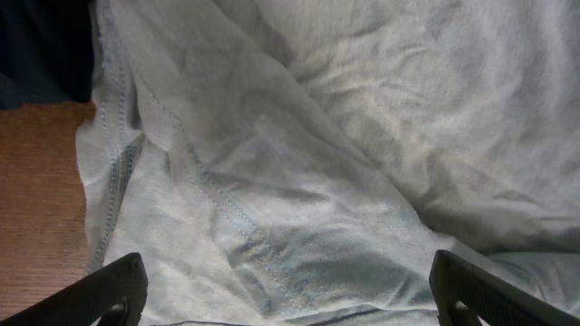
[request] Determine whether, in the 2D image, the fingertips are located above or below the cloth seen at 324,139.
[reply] In the 2D image, the fingertips are below the cloth seen at 324,139.
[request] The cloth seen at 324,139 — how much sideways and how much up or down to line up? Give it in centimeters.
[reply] The sideways and vertical offset from the gripper's axis to the cloth seen at 324,139 is 1 cm right and 3 cm up.
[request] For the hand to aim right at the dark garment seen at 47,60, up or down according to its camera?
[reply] To aim directly at the dark garment, the end effector must shift, in its own camera frame, up.
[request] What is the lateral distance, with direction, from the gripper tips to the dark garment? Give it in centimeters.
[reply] The lateral shift required before the jaws line up with the dark garment is 8 cm left.
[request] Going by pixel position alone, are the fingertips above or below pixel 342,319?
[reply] In the shot, the fingertips are above pixel 342,319.
